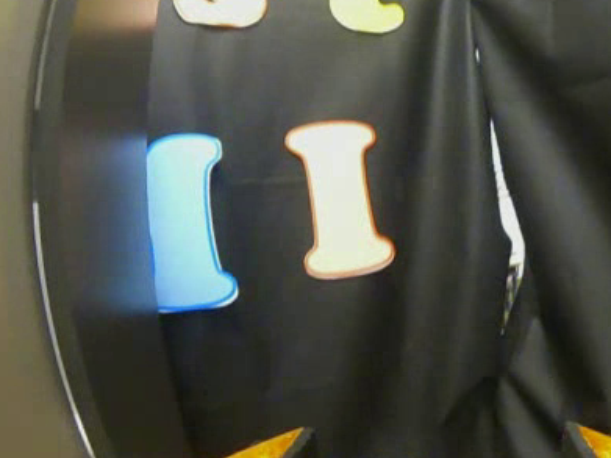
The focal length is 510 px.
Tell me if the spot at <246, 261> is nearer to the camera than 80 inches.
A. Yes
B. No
A.
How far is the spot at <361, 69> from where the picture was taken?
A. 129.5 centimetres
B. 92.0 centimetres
B.
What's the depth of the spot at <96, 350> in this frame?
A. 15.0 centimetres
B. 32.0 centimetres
B.
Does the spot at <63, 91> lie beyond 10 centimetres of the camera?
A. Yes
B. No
A.
